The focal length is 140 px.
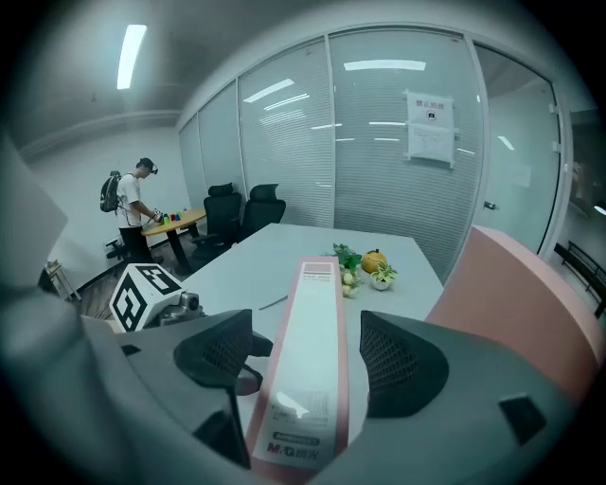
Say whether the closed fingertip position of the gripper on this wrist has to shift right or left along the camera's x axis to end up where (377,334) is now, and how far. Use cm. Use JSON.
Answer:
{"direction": "right", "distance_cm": 4.9}

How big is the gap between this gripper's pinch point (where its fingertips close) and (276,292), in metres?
0.382

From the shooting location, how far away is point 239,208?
1707mm

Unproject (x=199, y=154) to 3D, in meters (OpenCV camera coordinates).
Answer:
(-1.728, -1.473, 1.909)

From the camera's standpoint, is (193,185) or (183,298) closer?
(183,298)

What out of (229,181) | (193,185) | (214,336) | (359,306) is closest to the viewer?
(214,336)

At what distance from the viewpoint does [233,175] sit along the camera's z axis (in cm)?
166.9

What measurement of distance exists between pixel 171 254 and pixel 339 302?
125.91 inches

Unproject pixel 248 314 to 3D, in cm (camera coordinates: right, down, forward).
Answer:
(-3.3, 4.6, 8.2)

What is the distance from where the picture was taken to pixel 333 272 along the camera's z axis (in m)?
0.175

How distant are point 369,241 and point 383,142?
0.715 metres

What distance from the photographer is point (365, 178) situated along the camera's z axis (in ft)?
3.203

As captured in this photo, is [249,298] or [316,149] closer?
[249,298]

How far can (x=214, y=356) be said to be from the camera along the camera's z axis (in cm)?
4.8

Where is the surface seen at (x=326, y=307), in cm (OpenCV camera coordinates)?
(2.4, 6.3, 12.8)

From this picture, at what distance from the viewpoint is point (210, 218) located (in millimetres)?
1632

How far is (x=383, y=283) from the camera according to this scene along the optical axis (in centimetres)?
41.2

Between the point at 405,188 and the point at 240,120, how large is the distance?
1.793 m

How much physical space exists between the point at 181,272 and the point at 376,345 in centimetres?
242.5

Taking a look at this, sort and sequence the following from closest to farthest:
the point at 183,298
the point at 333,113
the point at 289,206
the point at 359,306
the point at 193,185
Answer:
the point at 183,298, the point at 359,306, the point at 333,113, the point at 289,206, the point at 193,185

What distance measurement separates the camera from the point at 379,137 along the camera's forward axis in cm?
79.8

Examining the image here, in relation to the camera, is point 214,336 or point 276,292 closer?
point 214,336

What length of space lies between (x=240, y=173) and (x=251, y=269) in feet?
4.905

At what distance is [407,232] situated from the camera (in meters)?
0.967

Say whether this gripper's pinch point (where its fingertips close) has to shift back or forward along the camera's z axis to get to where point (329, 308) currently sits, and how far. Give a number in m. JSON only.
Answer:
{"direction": "forward", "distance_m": 0.020}

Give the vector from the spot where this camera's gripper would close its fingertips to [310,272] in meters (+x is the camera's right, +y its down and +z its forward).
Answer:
(0.018, -0.014, 0.071)

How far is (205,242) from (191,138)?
2108 mm
